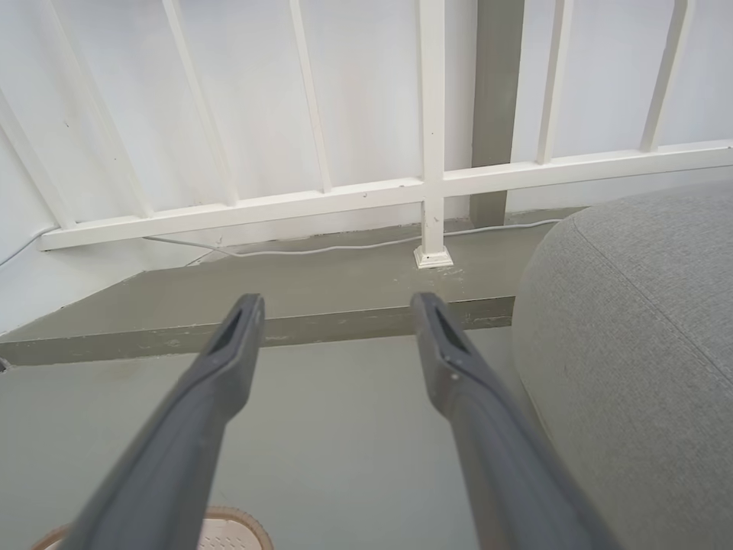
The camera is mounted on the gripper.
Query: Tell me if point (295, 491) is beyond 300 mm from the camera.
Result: Yep
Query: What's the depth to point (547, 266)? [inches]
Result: The camera is 17.1 in from point (547, 266).
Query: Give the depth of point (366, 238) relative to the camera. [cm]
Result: It's about 95.0 cm away.
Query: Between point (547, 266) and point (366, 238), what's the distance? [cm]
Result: approx 55.9 cm
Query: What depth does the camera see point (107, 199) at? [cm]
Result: That's 82.3 cm.
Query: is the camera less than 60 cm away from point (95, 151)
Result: Nope
